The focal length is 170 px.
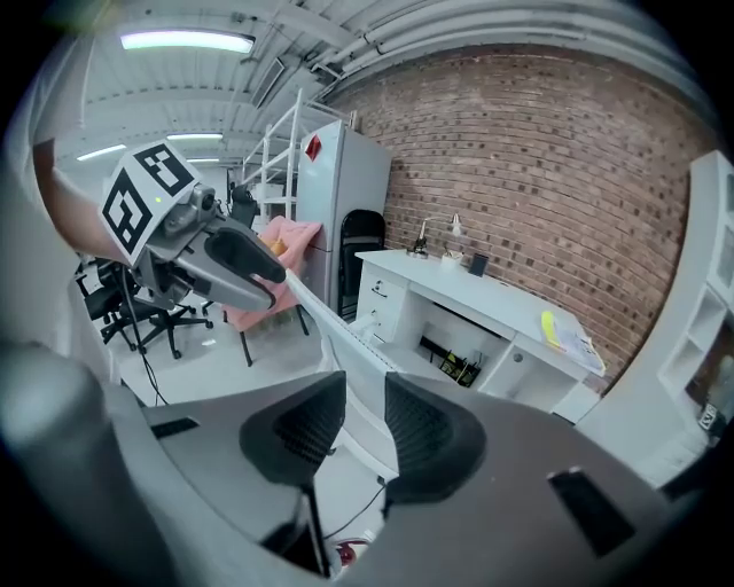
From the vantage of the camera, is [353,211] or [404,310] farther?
[353,211]

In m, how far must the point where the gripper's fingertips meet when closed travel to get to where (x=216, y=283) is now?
0.133

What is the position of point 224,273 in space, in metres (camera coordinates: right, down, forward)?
(-0.124, -0.013, 0.125)

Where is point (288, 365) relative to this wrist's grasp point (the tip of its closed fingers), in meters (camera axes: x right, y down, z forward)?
(-0.529, 0.471, 0.962)

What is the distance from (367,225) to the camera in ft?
4.157

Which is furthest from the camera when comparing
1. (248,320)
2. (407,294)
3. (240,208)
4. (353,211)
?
(240,208)

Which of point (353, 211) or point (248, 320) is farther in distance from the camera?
point (353, 211)

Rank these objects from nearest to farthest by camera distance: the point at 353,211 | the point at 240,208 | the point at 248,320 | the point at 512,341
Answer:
the point at 512,341 → the point at 248,320 → the point at 353,211 → the point at 240,208

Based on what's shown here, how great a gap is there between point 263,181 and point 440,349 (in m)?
2.711

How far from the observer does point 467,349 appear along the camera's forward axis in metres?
1.117

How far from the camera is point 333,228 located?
1.114m

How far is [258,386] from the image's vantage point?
0.872 m

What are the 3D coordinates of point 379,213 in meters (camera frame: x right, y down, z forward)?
(0.095, -0.591, 1.304)

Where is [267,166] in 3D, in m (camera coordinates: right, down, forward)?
(-1.167, -1.435, 1.628)

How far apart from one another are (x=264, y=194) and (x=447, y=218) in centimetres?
219.6

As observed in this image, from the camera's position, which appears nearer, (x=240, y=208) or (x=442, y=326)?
(x=442, y=326)

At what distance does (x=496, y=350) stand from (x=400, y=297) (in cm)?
72.6

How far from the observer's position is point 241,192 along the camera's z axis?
4.363 ft

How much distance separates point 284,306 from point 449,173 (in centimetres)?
148.7

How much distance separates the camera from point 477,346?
1005 millimetres

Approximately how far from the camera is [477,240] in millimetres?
1006

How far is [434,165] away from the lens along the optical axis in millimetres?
1070

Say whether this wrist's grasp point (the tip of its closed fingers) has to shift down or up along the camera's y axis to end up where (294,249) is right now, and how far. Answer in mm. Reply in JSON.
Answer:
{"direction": "up", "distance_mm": 304}

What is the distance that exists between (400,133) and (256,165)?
3461 mm

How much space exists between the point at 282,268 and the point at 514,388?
1.437 m

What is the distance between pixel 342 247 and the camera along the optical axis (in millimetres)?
1198

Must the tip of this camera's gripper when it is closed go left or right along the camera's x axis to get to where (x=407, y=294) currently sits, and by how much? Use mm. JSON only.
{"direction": "right", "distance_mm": 212}
